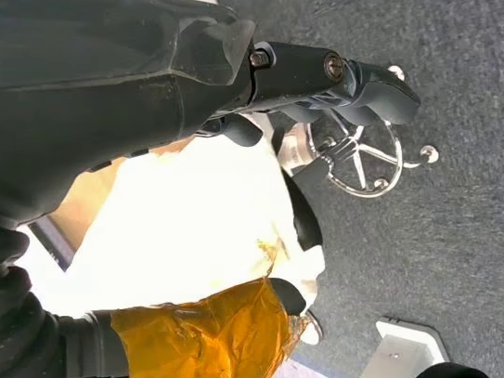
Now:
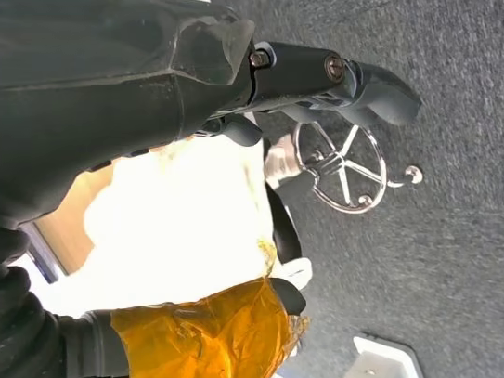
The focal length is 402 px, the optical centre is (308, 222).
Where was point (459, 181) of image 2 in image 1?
[477, 157]
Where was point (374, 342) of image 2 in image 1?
[397, 325]
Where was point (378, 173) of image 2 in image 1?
[393, 155]
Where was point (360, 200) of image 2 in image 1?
[376, 183]
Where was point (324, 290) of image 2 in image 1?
[343, 276]
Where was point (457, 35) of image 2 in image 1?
[468, 7]
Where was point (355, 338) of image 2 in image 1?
[378, 323]
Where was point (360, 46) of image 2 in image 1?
[368, 27]
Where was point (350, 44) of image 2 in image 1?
[357, 25]
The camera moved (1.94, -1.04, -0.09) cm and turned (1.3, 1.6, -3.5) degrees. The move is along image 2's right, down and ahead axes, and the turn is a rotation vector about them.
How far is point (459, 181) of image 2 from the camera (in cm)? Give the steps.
Same point in image 1: (477, 157)
Lens distortion: small
With the camera's turn undone = (477, 157) rotated by (-1.3, -1.6, 3.5) degrees = (467, 177)
Disparity in x = 467 - 459 = 8 px, too small to triangulate
Depth by eye ≈ 97.6 cm
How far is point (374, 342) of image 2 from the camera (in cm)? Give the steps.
Same point in image 1: (397, 325)
Lens distortion: small
With the camera's turn undone = (397, 325) rotated by (-1.3, -1.6, 3.5) degrees = (379, 339)
Disparity in x = 379 - 374 = 5 px, too small to triangulate
Depth by eye ≈ 156.0 cm
